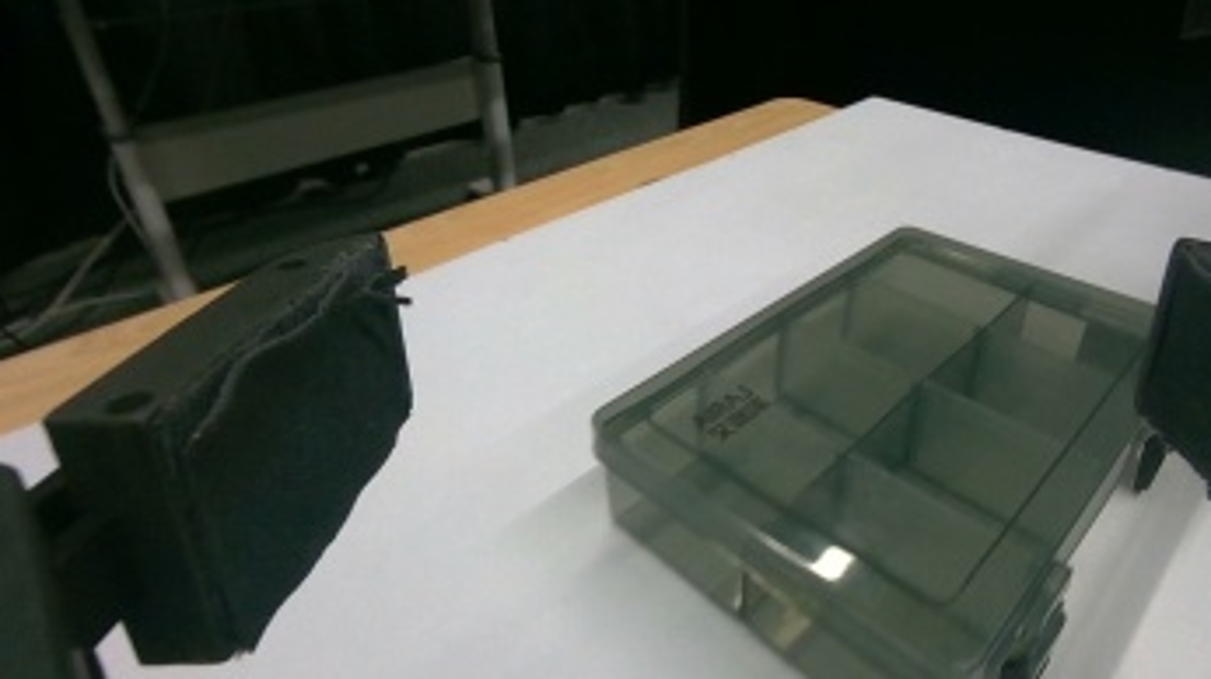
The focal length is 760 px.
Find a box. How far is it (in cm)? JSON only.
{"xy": [862, 460], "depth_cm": 23.6}
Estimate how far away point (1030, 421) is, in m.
0.300
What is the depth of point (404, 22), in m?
1.893
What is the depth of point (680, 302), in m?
0.392
